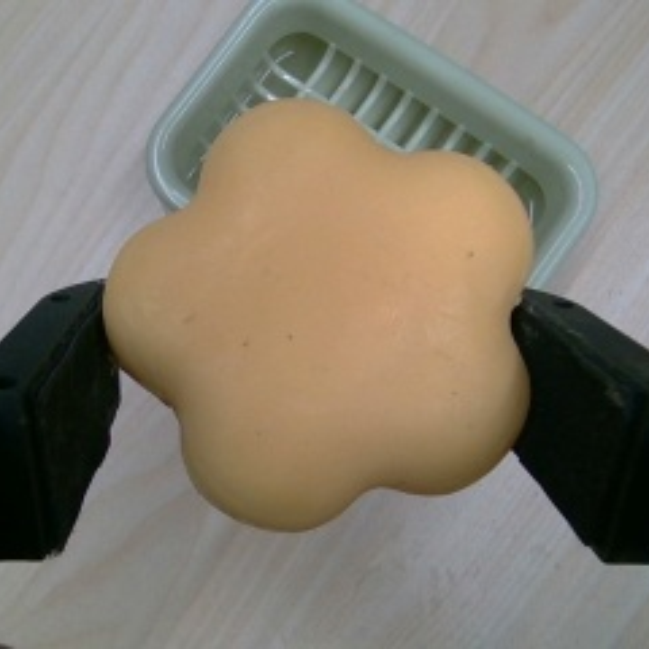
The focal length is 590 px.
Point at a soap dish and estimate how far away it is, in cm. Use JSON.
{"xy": [306, 47], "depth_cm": 19.4}
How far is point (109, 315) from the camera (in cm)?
8.5
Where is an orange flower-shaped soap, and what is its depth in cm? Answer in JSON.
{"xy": [309, 298], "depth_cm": 8.0}
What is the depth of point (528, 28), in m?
0.209
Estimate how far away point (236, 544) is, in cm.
19.6
